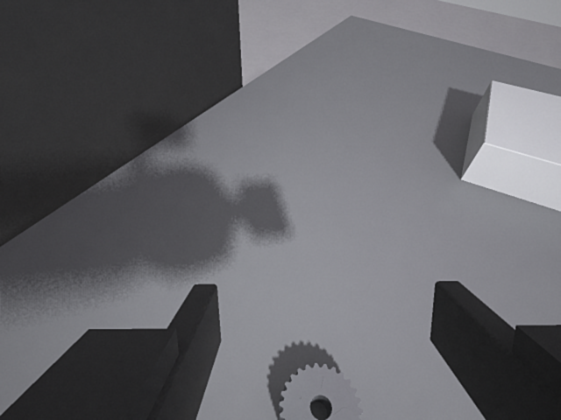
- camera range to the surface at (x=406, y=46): 505 mm
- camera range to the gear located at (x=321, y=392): 170 mm
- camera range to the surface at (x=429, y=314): 218 mm
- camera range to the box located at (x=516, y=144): 275 mm
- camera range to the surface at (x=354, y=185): 296 mm
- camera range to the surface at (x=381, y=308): 219 mm
